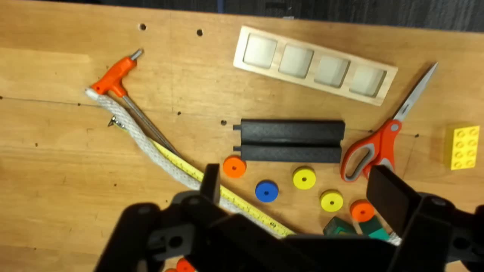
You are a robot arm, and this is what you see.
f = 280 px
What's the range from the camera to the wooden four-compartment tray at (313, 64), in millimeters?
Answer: 385 millimeters
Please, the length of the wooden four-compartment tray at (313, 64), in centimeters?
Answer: 22 centimeters
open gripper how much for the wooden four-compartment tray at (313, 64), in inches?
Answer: 2 inches
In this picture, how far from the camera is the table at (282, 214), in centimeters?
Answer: 48 centimeters
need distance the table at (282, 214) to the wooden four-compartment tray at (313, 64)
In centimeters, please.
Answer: 26 centimeters
